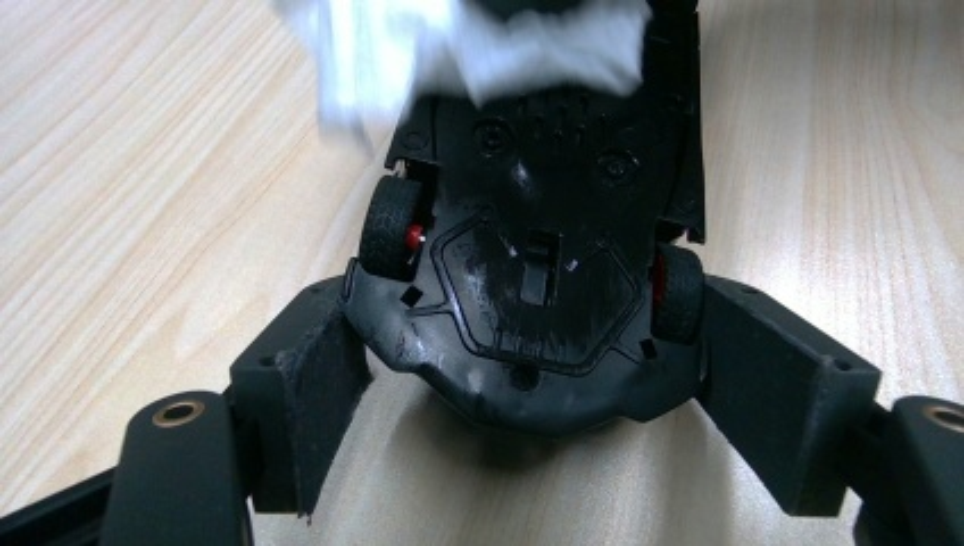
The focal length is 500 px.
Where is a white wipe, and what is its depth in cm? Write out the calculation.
Pixel: (396, 48)
Edges: (317, 68), (640, 68)
Apparent size = 640 - 317 = 323 px
Real size ≈ 5.9 cm
Distance from the camera = focal length × real size / apparent size = 500 × 5.9 / 323 = 9.1 cm
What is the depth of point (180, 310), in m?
0.138
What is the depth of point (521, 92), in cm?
9.2
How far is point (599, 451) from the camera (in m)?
0.104
